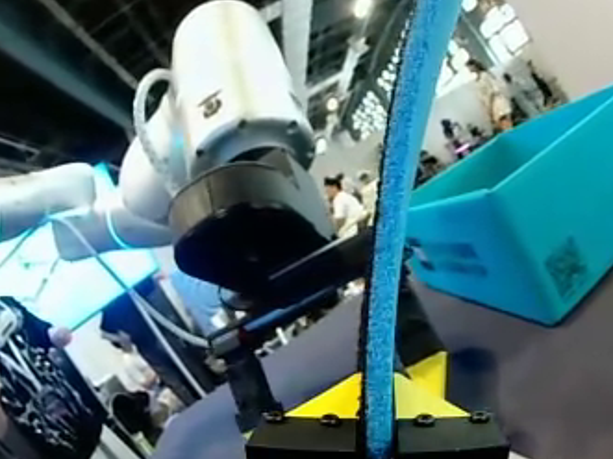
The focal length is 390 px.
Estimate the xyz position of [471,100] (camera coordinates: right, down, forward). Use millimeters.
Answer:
(3018, -2458, 6575)

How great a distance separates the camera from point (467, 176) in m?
0.651

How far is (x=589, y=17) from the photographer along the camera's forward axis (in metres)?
3.753

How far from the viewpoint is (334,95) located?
25.397 ft

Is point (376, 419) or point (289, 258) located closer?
point (376, 419)

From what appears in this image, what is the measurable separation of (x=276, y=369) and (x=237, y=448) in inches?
10.25

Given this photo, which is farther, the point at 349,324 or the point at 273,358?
the point at 273,358

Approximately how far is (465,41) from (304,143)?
781.6 centimetres

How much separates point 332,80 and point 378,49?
3.812 ft

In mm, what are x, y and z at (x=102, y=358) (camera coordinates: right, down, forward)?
(-2018, 1199, 3264)

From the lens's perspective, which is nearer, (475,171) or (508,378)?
(508,378)

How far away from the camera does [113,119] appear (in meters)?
6.302

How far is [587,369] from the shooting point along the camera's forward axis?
216 mm

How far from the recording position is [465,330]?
1.332 feet

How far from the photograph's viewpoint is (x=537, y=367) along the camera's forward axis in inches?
10.32

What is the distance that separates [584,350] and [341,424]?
26.1 cm

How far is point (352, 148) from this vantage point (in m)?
7.435
